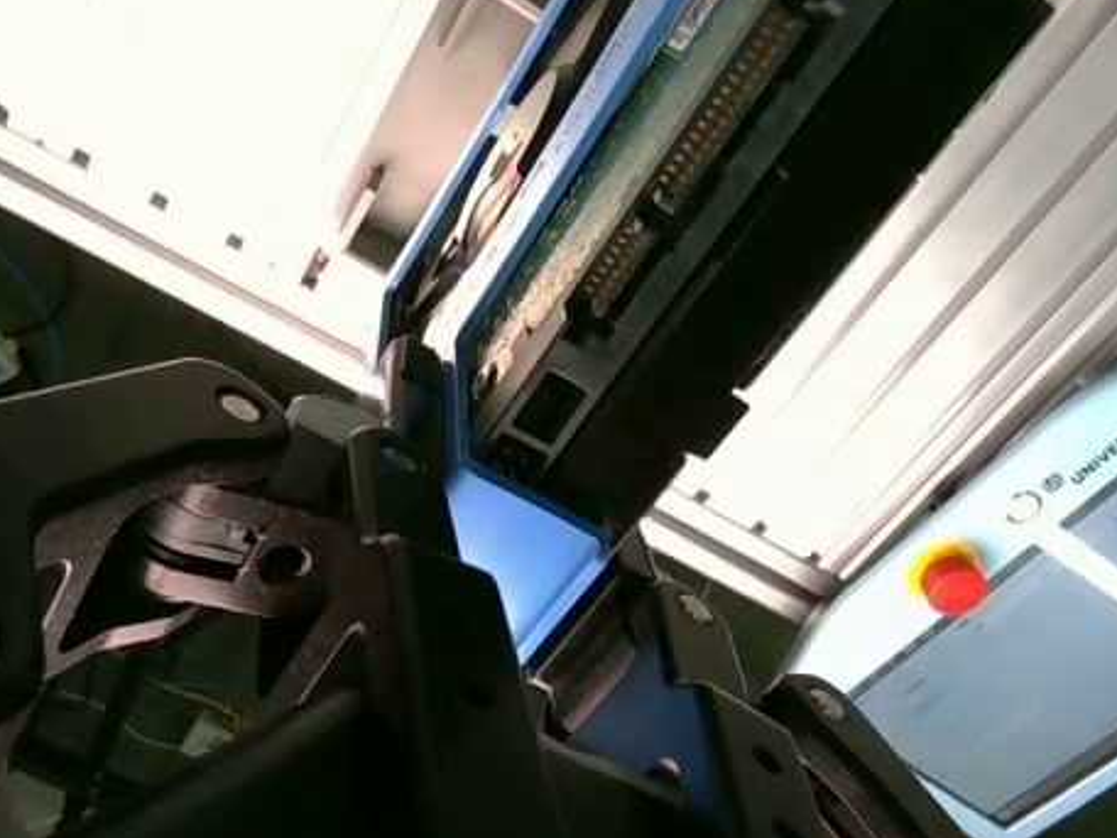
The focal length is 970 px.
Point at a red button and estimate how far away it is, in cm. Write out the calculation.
Position in the image: (954, 584)
Endpoints: (933, 561), (972, 608)
Span in pixels = √((972 − 933)² + (608 − 561)²) = 61 px
Physical span ≈ 3.1 cm
Distance = focal length × physical span / span in pixels = 970 × 3.1 / 61 = 49.3 cm
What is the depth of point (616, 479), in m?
0.14
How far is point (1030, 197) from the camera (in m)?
0.44
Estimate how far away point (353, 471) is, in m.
0.11
